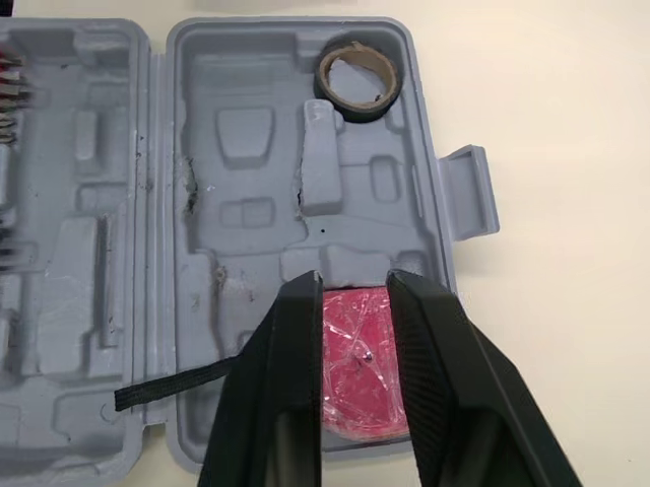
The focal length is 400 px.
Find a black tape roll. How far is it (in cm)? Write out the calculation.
Position in the image: (358, 55)
Opposite edges: (321, 53), (389, 106)
Span in pixels = sqrt((389 - 321)**2 + (106 - 53)**2) = 86 px
Actual span ~ 4.5 cm
Depth = focal length * actual span / span in pixels = 400 * 4.5 / 86 = 20.9 cm
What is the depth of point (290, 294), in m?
0.082
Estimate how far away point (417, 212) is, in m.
0.187
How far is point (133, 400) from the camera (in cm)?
14.6
